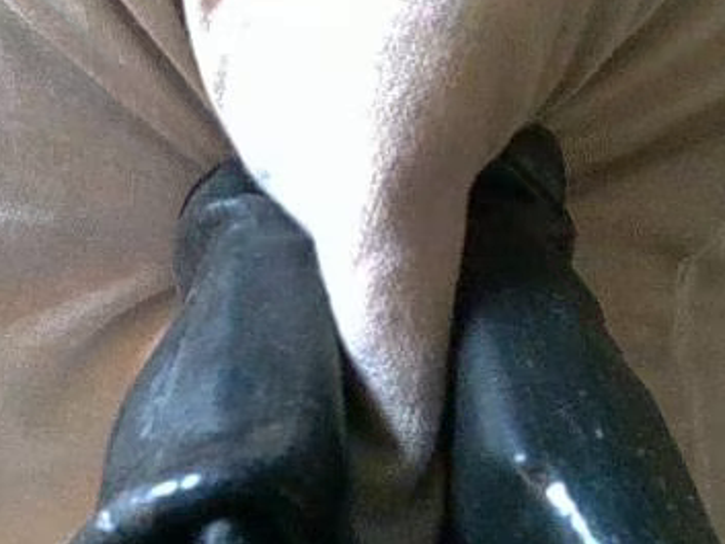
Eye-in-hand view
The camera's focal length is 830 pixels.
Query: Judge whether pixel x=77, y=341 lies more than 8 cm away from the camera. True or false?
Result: true
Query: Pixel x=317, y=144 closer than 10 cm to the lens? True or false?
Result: true
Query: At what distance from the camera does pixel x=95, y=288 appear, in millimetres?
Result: 103 mm
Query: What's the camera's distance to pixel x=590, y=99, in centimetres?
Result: 9.1 cm
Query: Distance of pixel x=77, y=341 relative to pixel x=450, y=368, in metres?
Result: 0.062 m
